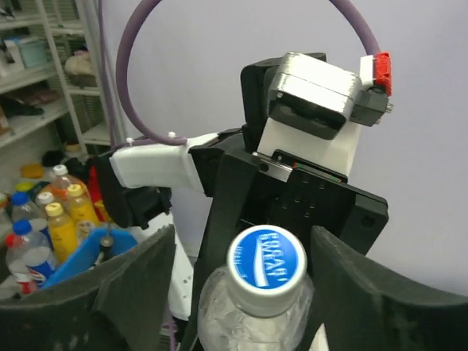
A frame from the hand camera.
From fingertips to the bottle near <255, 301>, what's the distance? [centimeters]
3.9 cm.

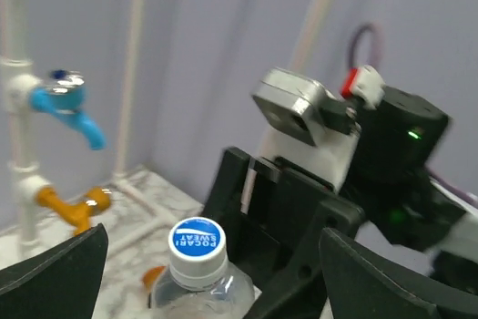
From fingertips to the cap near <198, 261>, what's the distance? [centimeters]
2.7 cm.

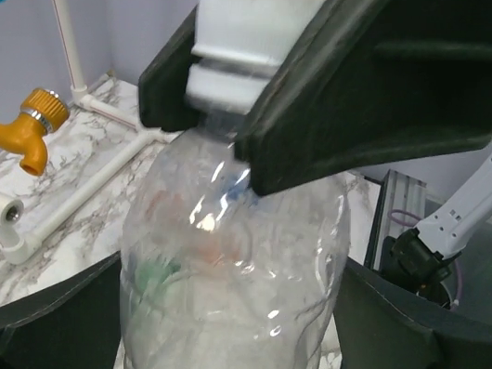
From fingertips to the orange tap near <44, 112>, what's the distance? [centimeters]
28.9 cm.

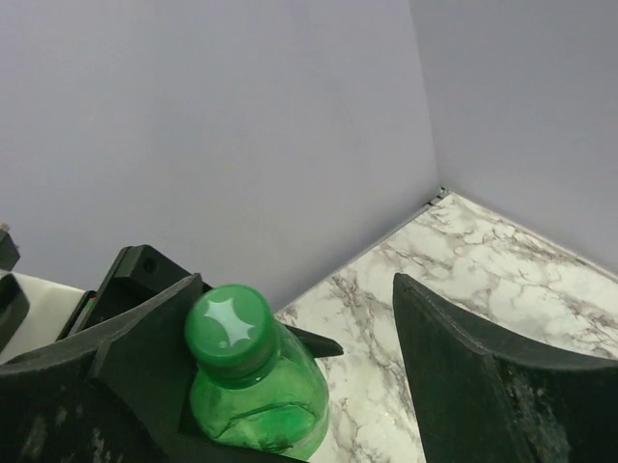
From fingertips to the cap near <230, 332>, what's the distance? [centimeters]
3.8 cm.

